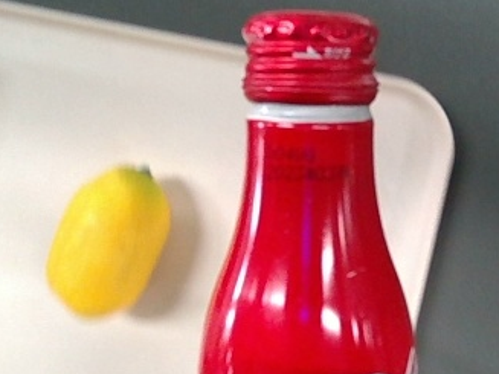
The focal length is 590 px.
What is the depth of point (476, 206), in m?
0.317
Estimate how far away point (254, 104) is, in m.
0.117
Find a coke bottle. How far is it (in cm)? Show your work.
Position in the image: (307, 356)
Edges: (215, 292), (402, 292)
Size in the image = 402 - 215 = 187 px
Actual size ≈ 3.9 cm
Distance = focal length * actual size / size in the image = 590 * 3.9 / 187 = 12.3 cm
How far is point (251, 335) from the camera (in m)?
0.116
